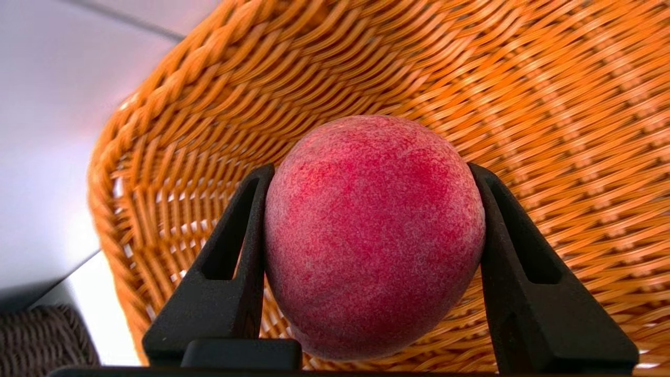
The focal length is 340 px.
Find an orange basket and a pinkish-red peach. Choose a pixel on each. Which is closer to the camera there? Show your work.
Orange basket: pixel (534, 79), depth ≈ 13.6 cm
Pinkish-red peach: pixel (375, 210), depth ≈ 8.1 cm
Comparison: 8.1 < 13.6
Answer: pinkish-red peach
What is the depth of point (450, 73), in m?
0.15
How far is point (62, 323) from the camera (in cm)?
31.6
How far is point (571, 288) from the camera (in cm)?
7.6
